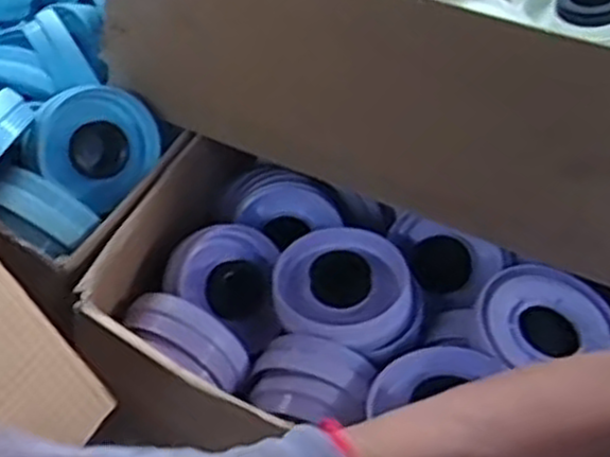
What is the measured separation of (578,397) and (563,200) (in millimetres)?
324

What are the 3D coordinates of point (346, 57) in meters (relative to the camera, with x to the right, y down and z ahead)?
(0.037, -0.152, 0.708)

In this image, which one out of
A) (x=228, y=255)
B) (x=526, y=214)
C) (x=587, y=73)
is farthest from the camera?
(x=228, y=255)

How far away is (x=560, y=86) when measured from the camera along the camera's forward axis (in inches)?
25.48

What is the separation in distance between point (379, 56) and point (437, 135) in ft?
0.324

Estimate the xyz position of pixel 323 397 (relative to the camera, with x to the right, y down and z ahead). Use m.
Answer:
(0.015, 0.146, 0.733)

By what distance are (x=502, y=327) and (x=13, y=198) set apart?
1.527ft

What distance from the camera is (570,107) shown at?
66.3 centimetres

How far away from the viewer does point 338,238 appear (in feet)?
2.755

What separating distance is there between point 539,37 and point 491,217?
0.722 feet

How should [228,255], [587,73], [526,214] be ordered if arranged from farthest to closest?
1. [228,255]
2. [526,214]
3. [587,73]

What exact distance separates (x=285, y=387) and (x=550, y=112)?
329mm

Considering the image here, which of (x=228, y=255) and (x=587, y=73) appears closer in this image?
(x=587, y=73)

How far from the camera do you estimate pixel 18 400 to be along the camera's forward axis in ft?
1.738

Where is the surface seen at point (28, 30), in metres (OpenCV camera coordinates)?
(-0.305, -0.218, 0.849)

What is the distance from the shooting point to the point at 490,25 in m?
0.621

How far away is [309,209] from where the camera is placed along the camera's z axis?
0.955 meters

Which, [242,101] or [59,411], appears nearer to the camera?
[59,411]

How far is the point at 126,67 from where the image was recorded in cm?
82.0

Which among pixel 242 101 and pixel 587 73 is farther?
pixel 242 101

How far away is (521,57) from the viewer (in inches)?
25.18

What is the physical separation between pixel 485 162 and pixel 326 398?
0.255 m

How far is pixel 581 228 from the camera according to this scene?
760mm
